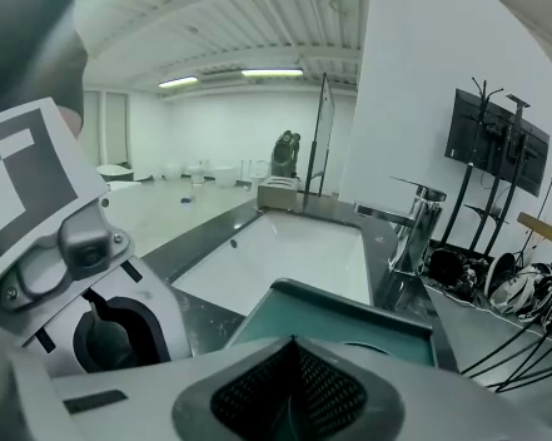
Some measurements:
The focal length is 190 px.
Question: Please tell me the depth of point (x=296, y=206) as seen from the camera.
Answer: 65 centimeters

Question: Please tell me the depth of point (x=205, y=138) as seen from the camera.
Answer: 464 centimeters

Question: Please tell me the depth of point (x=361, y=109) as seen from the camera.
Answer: 94 centimeters

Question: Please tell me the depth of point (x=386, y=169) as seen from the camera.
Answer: 104 centimeters

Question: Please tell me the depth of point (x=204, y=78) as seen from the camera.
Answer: 381 centimeters

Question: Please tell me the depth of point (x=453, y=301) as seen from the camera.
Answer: 105 centimeters

